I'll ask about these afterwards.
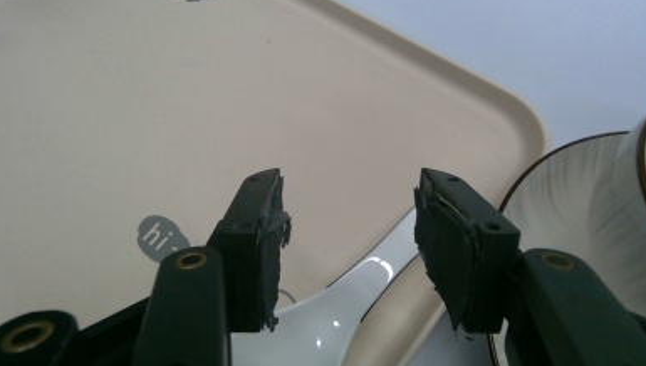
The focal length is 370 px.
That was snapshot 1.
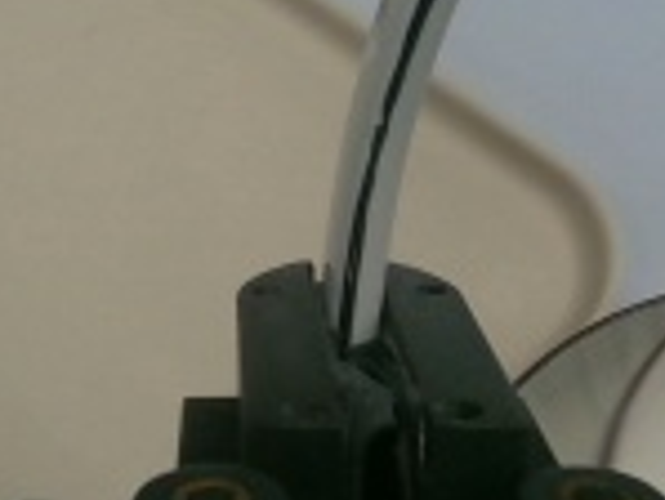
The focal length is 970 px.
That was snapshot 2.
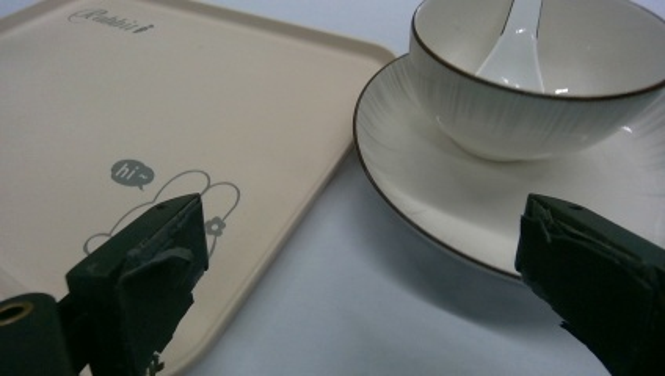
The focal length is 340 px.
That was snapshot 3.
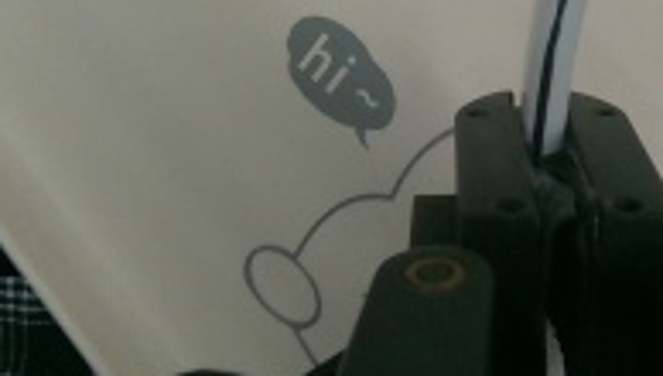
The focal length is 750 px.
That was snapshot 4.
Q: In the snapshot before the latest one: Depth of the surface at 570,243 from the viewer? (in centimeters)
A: 7 centimeters.
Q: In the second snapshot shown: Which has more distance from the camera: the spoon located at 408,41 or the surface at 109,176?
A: The surface at 109,176.
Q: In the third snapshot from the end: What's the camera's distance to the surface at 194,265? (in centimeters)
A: 27 centimeters.
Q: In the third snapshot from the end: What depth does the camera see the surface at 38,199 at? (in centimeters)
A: 28 centimeters.
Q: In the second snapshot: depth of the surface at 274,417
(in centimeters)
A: 8 centimeters.
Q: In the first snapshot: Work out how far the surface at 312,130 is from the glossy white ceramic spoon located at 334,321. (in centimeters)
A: 10 centimeters.
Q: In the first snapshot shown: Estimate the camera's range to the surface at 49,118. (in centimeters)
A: 21 centimeters.
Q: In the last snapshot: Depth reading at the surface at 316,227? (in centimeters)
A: 18 centimeters.
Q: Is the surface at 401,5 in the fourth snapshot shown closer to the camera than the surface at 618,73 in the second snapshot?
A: Yes.
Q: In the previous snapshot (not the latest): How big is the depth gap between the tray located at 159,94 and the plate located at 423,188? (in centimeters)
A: 7 centimeters.
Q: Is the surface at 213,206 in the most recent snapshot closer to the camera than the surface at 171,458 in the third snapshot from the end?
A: Yes.
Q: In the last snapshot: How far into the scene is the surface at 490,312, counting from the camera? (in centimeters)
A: 7 centimeters.
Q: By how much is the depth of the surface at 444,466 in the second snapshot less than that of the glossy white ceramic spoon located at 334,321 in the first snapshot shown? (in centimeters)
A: 6 centimeters.
